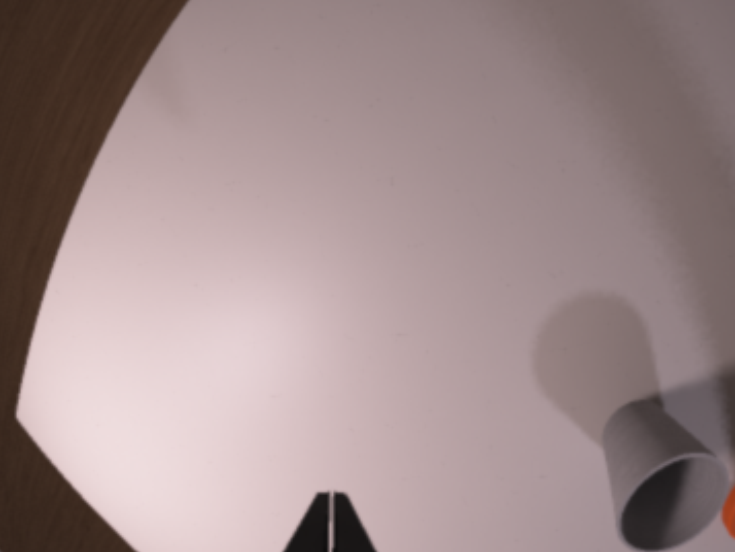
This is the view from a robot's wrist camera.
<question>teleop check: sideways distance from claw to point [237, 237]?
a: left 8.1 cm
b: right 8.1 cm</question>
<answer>a</answer>
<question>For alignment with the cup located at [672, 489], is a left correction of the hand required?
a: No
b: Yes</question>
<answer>a</answer>
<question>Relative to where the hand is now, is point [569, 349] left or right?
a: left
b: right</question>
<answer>b</answer>
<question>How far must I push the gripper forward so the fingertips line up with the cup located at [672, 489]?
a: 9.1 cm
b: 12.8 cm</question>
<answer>a</answer>
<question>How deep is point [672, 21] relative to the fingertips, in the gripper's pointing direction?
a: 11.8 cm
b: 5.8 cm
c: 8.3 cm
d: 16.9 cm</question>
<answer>c</answer>
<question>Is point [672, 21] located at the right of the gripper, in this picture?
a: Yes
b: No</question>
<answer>a</answer>
